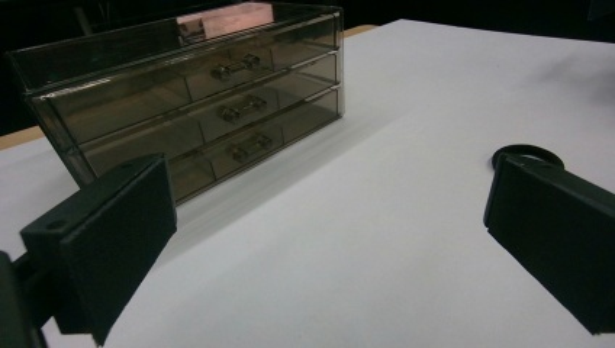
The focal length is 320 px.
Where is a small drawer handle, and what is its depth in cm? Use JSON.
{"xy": [222, 71], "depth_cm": 21.1}
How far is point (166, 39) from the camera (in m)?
0.286
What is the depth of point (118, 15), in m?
1.398
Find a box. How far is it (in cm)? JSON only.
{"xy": [208, 86], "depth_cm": 21.7}
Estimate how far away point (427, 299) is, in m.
0.163
